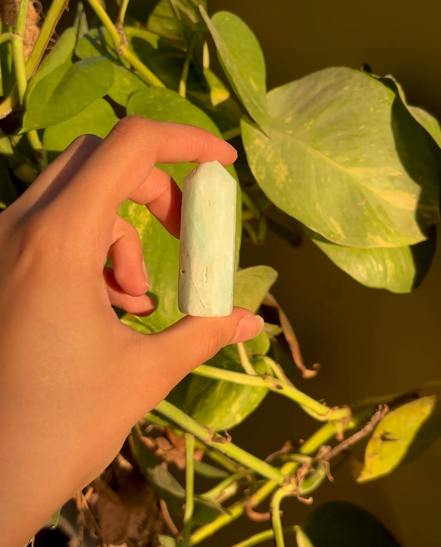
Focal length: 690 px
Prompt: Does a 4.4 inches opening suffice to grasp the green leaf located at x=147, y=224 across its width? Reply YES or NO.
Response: YES

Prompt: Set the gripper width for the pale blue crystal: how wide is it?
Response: 0.8 inches

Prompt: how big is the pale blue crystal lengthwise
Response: 2.3 inches

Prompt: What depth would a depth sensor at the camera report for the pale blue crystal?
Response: 10.2 inches

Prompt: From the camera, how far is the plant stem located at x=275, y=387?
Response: 13.8 inches

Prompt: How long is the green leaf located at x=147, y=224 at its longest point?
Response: 4.5 inches

